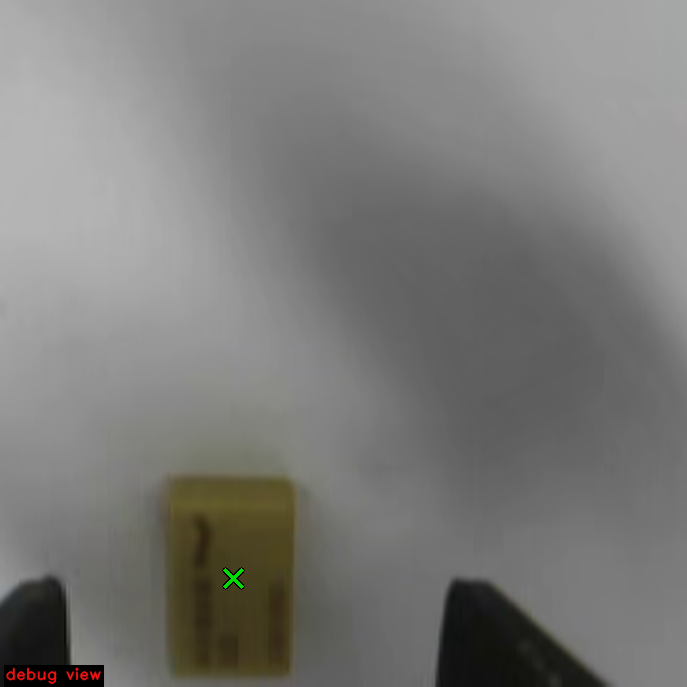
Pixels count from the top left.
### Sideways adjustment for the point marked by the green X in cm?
left by 0.2 centimetres

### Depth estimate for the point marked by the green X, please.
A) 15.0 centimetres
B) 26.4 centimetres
A

